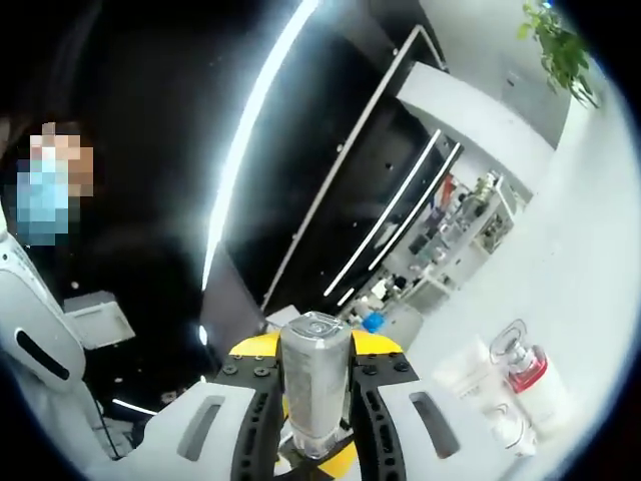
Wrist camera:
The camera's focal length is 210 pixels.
<question>If I drew a straight line from the point at <398, 114> to the point at <254, 286>, how long would it be (feet)? Return JSON.</question>
<answer>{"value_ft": 13.2}</answer>
<question>Which would the camera see as farther away: the point at <254, 286> or the point at <398, 114>? Return JSON.</question>
<answer>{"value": "point at <254, 286>"}</answer>
<question>Which one is less deep in the scene, the point at <304, 196> or the point at <328, 345>? Return JSON.</question>
<answer>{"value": "point at <328, 345>"}</answer>
<question>Tell me if the point at <466, 110> is beyond 2 feet from the camera. Return JSON.</question>
<answer>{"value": true}</answer>
<question>How far into the scene is the point at <393, 284>, counting from the camera (feet)? Return JSON.</question>
<answer>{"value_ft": 17.4}</answer>
<question>How far off is the point at <386, 233> from whoever took this picture (feet)? Return JSON.</question>
<answer>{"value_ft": 18.5}</answer>
